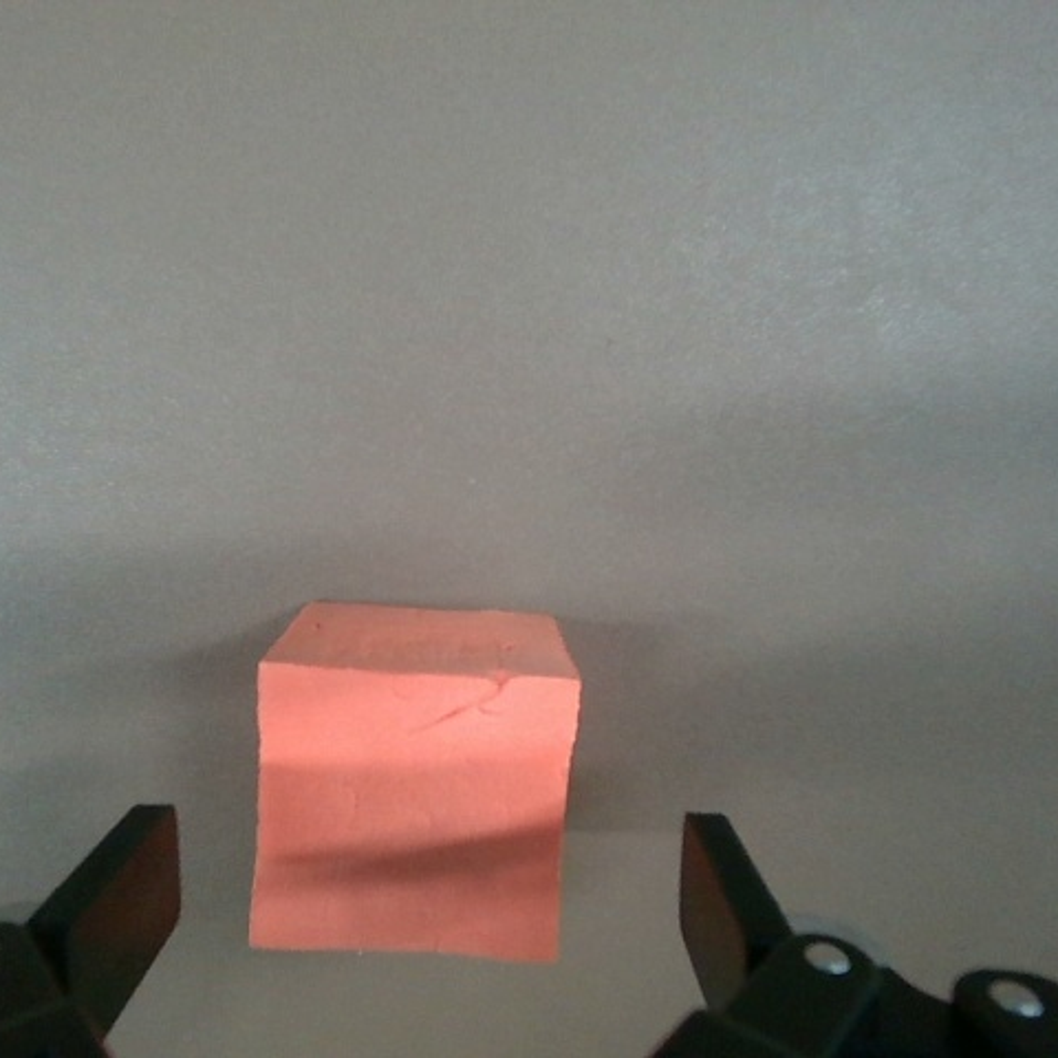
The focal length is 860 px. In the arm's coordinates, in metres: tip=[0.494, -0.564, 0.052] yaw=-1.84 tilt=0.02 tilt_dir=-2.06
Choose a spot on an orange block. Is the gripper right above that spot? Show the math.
Orange block: pixel (417, 728)
Where the gripper would land: (432, 849)
Offset right in the image ≈ -0.003 m
Offset up in the image ≈ 0.025 m
Image right, in the arm's axes = (cos(yaw), sin(yaw)) = (cos(-1.84), sin(-1.84)) = (-0.266, -0.964)
Image up, in the arm's axes = (-sin(yaw), cos(yaw)) = (0.964, -0.266)
Move = offset right × image right + offset up × image up = -0.003 × (-0.266, -0.964) + 0.025 × (0.964, -0.266) = (0.025, -0.004) m
Goal = tip + move = (0.494, -0.564) + (0.025, -0.004) = (0.519, -0.568) m
Length of the move = √(0.025² + (-0.004)²) = 0.025 m
Lined up (within 0.02 m)? 0.025 ≥ 0.02, so no
